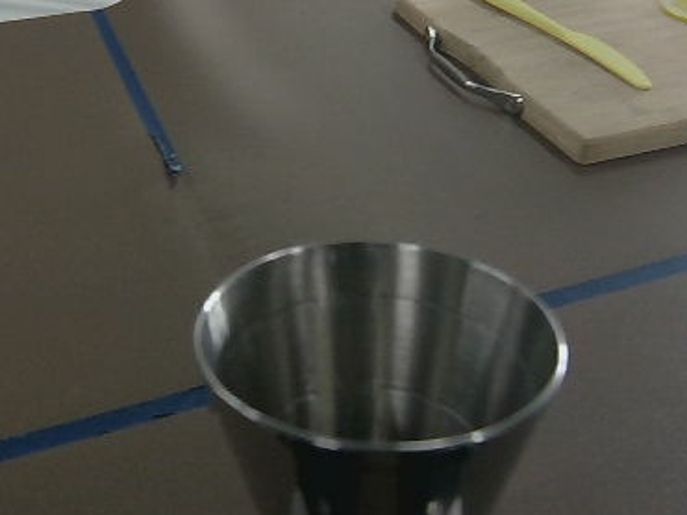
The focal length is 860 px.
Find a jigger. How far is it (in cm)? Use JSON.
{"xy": [347, 452], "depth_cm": 16.3}
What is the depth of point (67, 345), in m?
0.36
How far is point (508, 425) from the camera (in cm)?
16.8
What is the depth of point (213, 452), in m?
0.32
